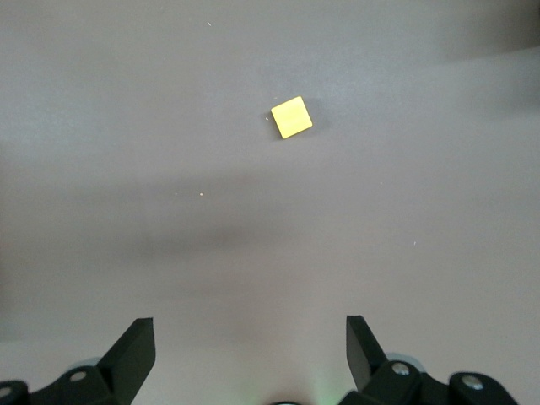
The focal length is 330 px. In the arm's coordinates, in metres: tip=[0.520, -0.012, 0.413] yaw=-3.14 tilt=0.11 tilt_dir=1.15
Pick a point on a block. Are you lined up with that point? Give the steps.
Block: pixel (291, 116)
Going straight down, the gripper lands at: (273, 187)
Gap right in the image ≈ 0.029 m
Gap up in the image ≈ 0.117 m
Image right, in the arm's axes = (cos(yaw), sin(yaw)) = (cos(-3.14), sin(-3.14)) = (-1.000, -0.002)
Image up, in the arm's axes = (-sin(yaw), cos(yaw)) = (0.002, -1.000)
Move = gap right × image right + gap up × image up = 0.029 × (-1.000, -0.002) + 0.117 × (0.002, -1.000) = (-0.029, -0.117) m
Target = tip + move = (0.520, -0.012) + (-0.029, -0.117) = (0.491, -0.129) m
Length of the move = √((-0.029)² + (-0.117)²) = 0.121 m
Lined up (within 0.02 m)? 0.121 ≥ 0.02, so no
